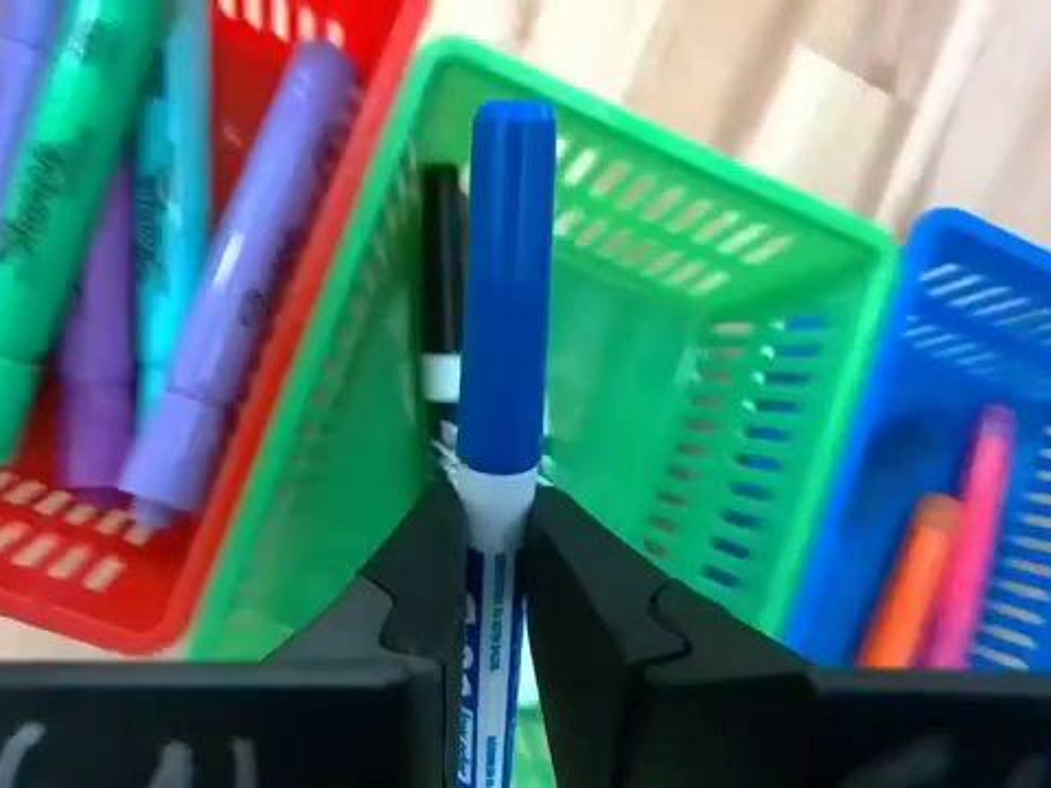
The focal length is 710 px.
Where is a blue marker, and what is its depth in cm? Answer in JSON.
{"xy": [513, 128], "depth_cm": 8.1}
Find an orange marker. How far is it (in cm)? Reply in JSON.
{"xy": [903, 611], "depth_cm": 20.2}
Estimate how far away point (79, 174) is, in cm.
14.7
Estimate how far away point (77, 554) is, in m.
0.145
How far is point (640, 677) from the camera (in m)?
0.061
